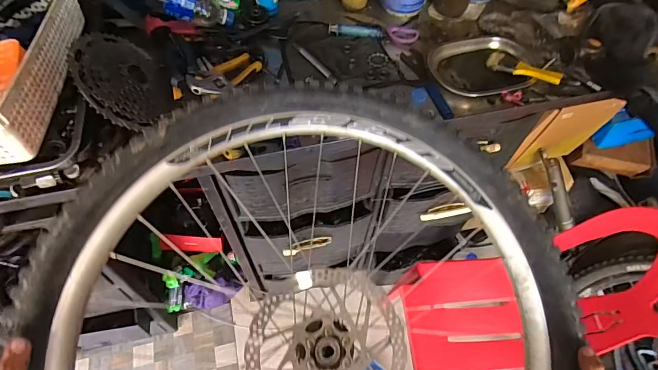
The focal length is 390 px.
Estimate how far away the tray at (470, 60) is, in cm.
79.2
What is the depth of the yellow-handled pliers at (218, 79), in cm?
70.6
